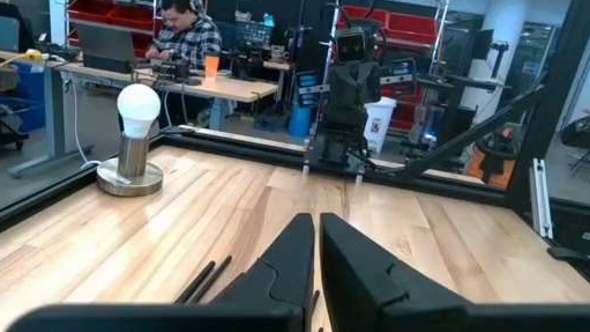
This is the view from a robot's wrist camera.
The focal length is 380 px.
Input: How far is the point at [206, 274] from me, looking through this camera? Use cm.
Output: around 39.4 cm
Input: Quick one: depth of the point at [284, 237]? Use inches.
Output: around 3.5 in
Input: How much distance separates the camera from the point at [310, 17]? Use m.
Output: around 4.121 m
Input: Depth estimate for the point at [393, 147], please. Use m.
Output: around 3.831 m
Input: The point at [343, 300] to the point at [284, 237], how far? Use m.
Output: around 0.019 m
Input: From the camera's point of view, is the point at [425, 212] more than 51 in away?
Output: no
